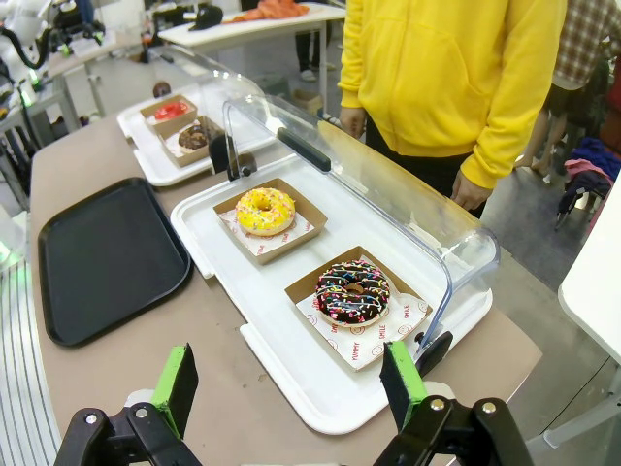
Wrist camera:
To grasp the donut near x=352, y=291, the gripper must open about 0.09 m.
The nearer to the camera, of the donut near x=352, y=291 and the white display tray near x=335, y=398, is the white display tray.
